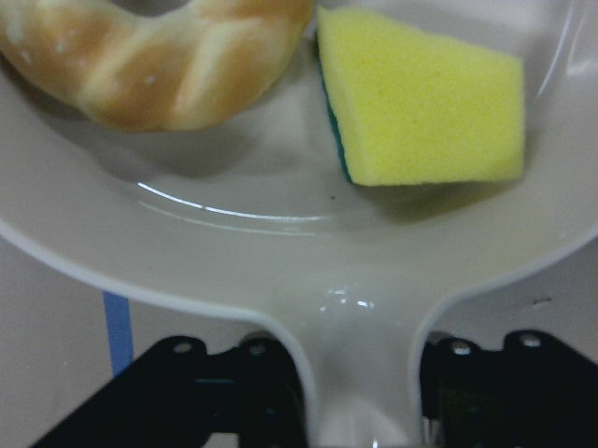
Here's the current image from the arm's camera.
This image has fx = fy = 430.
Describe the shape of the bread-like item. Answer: It is curved like a crescent, with ridges along it.
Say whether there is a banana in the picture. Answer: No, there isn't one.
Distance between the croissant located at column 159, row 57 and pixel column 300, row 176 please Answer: They're about 6.7 centimetres apart.
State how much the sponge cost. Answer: Can't tell from the photo.
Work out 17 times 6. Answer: It's 102.
